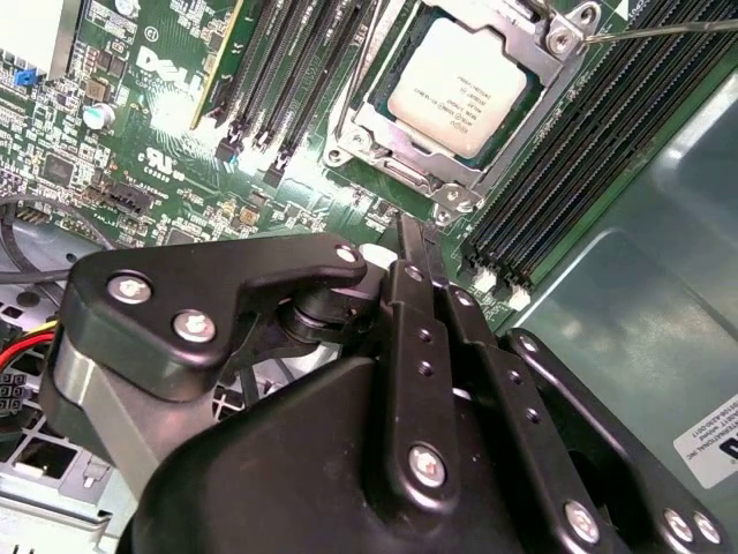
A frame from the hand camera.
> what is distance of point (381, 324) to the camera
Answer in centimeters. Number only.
10.4
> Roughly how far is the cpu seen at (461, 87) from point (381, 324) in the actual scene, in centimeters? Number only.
11.3
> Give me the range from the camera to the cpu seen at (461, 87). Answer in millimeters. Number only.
173
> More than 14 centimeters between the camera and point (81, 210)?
Yes.
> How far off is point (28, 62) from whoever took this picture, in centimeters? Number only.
17.0
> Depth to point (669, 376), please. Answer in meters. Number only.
0.147
